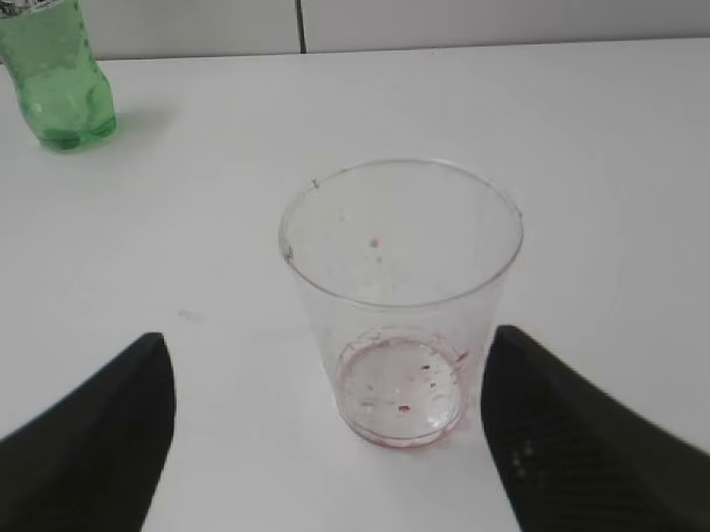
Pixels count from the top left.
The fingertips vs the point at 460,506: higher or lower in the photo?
higher

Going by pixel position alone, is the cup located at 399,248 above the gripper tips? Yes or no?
yes

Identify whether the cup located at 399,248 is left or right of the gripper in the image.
right

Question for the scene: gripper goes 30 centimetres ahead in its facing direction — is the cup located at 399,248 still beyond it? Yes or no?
no

